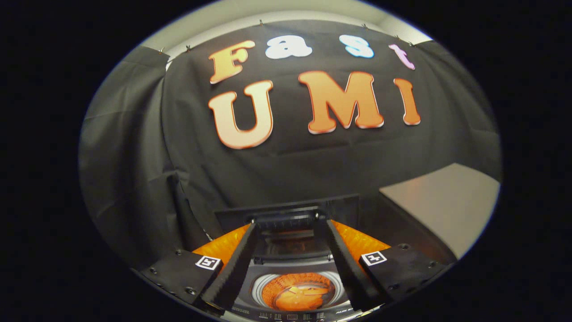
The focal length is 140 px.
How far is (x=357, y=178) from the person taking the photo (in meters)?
0.628

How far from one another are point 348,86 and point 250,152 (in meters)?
0.574

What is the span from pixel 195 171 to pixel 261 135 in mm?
452

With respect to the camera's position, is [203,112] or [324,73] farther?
[203,112]

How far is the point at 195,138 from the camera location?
65.0cm

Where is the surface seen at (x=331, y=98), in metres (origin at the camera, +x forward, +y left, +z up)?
(0.546, -0.179, 0.325)

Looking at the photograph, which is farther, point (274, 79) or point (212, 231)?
point (212, 231)

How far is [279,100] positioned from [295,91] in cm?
8.2

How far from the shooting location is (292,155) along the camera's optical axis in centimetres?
62.0

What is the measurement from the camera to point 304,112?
0.570 metres

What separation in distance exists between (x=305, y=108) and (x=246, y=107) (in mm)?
264

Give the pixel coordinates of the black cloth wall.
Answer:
(133,147)

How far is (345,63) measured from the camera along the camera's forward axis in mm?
494

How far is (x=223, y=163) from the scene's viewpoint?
660 millimetres

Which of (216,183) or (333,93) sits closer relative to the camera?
(333,93)

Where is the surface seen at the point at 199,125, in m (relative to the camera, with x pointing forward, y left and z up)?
(0.619, 0.474, 0.226)

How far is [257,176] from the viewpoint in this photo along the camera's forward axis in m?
0.654

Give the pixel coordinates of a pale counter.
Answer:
[447,201]

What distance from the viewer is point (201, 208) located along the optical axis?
68.5 cm
